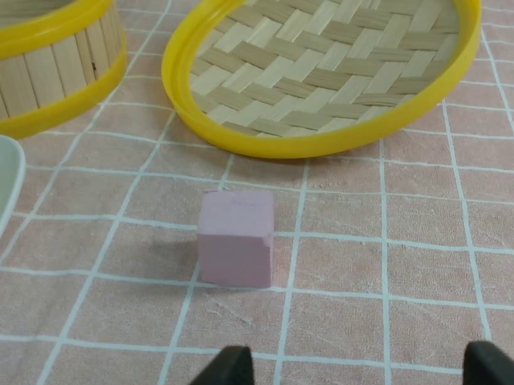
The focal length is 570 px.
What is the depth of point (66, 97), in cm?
37.8
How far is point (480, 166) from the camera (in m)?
0.375
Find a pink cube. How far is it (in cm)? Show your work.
Position in the image: (236, 217)
Edges: (235, 191), (235, 286)
Size in the image = 286 - 191 = 95 px
Actual size ≈ 4.7 cm
Depth = focal length * actual size / size in the image = 570 * 4.7 / 95 = 28.2 cm
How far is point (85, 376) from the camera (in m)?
0.245
